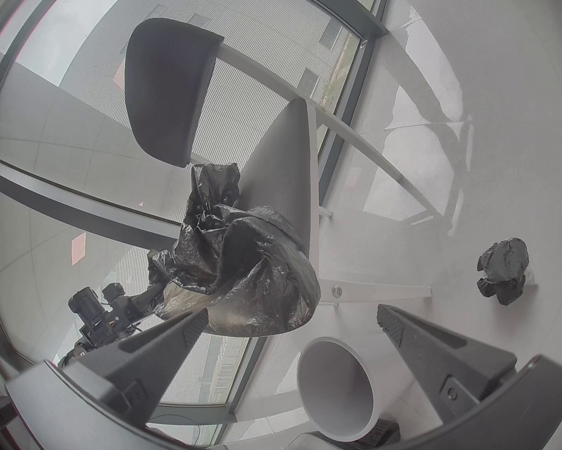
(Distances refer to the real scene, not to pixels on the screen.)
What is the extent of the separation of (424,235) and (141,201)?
988mm

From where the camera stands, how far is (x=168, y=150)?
0.430 meters

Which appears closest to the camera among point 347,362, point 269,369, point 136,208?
point 347,362

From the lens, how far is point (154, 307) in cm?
28.0

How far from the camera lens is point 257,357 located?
0.956 metres

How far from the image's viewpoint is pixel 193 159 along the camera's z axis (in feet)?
1.638

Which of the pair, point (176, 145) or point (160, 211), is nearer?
point (176, 145)

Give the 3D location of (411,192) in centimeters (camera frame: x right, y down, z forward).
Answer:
(39.3, -9.8, 45.8)

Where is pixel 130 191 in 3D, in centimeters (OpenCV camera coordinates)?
(-61.1, -13.0, 59.3)

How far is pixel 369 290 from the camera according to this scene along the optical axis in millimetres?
216

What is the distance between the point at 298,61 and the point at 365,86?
1.201ft

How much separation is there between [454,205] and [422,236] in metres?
0.120

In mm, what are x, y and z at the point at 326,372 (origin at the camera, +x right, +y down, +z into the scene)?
(113, 386, 379)

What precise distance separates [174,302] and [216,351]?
0.978 metres

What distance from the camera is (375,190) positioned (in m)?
0.578

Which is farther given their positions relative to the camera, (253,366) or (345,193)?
(253,366)

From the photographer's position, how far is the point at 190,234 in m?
0.242

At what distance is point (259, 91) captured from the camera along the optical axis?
2.163ft

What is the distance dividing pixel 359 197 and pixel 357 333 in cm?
47.8

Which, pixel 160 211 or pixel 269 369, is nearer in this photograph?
pixel 160 211

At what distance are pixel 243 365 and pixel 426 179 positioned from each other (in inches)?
54.12

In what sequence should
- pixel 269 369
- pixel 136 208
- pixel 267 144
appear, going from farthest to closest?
pixel 269 369, pixel 136 208, pixel 267 144

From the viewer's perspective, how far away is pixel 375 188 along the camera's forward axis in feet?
1.896
